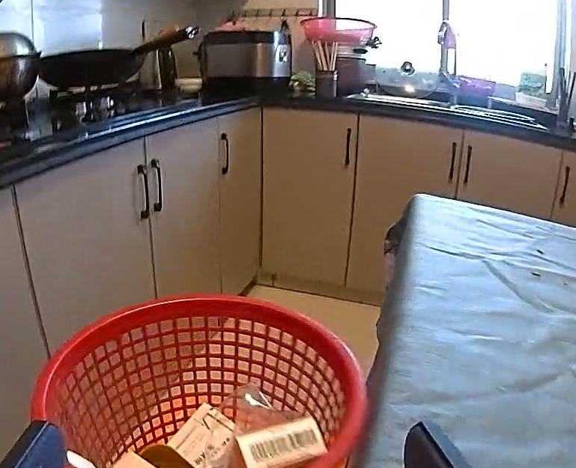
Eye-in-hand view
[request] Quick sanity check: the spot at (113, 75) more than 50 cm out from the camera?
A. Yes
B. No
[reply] A
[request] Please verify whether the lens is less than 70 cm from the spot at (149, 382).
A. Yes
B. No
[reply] A
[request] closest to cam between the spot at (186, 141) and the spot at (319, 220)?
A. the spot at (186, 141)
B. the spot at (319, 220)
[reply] A
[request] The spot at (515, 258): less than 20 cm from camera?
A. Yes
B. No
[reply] B
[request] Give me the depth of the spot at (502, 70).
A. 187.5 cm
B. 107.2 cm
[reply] A
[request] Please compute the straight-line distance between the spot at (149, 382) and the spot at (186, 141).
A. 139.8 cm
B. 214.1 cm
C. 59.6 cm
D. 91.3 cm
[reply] D
